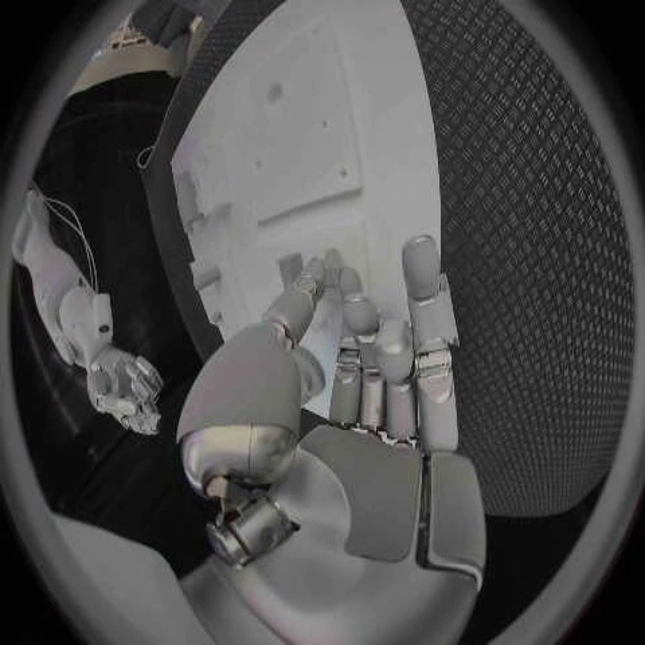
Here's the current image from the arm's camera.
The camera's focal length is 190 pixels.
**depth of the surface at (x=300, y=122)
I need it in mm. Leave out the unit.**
103

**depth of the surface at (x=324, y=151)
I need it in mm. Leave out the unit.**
106

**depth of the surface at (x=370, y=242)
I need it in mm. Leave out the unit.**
129

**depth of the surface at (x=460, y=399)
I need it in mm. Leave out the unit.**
140

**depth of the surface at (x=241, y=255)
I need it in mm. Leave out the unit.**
207

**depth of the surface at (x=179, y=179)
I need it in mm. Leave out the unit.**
176

